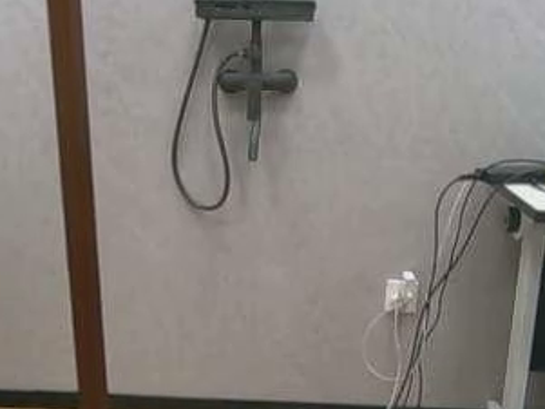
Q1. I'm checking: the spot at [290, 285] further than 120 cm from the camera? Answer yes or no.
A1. yes

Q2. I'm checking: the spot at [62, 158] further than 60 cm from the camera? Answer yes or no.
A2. yes

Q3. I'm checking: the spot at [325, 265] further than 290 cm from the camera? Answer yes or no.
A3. no

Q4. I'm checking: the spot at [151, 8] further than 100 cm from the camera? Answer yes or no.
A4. yes

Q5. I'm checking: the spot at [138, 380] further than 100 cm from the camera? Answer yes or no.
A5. yes

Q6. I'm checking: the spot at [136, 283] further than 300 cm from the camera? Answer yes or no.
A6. no

